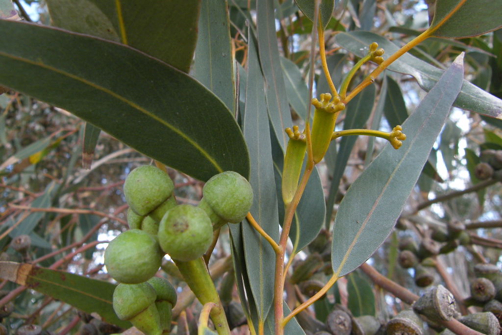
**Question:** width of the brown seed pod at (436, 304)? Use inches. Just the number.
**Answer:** 0.6

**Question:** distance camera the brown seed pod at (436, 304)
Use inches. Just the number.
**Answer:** 5.9

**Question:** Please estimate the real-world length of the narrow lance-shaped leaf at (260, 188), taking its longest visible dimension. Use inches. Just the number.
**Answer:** 3.5

